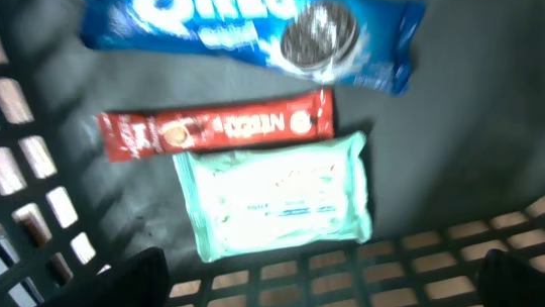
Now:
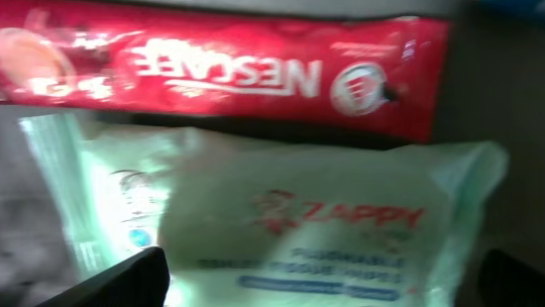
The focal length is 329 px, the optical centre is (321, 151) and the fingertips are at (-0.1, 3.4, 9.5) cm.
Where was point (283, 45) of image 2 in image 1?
[267, 111]
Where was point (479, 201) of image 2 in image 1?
[357, 156]
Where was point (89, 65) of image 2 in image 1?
[196, 131]
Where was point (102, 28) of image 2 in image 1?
[200, 116]
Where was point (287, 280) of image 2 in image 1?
[286, 210]
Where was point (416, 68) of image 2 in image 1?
[321, 109]
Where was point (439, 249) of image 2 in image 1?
[347, 181]
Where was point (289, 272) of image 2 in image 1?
[286, 205]
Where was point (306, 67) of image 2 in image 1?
[278, 117]
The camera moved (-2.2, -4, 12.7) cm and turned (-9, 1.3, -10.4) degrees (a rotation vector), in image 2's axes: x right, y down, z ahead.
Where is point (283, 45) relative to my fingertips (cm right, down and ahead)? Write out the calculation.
Same point in image 1: (267, 111)
Lens distortion: small, but the shift is too small to rely on once the turn is undone
Depth ≈ 8.3 cm
Right of the camera = (x − centre x) × depth / focal length = (283 − 321) × 8.3 / 329 = -1.0 cm
Down from the camera = (y − centre y) × depth / focal length = (45 − 151) × 8.3 / 329 = -2.7 cm
Offset = (right, down, depth) − fingertips = (-1.0, -2.7, 8.3) − (-0.1, 3.4, 9.5) = (-0.9, -6.1, -1.2) cm
Would the fingertips close on that exact spot? no
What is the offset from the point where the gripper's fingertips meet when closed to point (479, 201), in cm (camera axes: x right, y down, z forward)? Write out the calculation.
Same point in image 1: (357, 156)
Lens distortion: small
Corrected for the turn = (357, 156) rotated by (9, -1.3, 10.4) degrees = (353, 110)
Parallax in x = 353 − 479 = -126 px
Pixels from centre = 353 − 321 = 32 px
Depth = (focal length × move right − pixels from centre × move ahead) / parallax = (329 × (-2.2) − 32 × 12.7) / (-126) = (-723.8 − 406.4) / (-126) = -1130.2 / (-126) = 9.0 cm
Right of the camera = (x − centre x) × depth / focal length = (479 − 321) × 9.0 / 329 = 4.3 cm
Down from the camera = (y − centre y) × depth / focal length = (201 − 151) × 9.0 / 329 = 1.4 cm
Offset = (right, down, depth) − fingertips = (4.3, 1.4, 9.0) − (-0.1, 3.4, 9.5) = (4.4, -2.0, -0.5) cm
Would the fingertips close on that exact spot? no
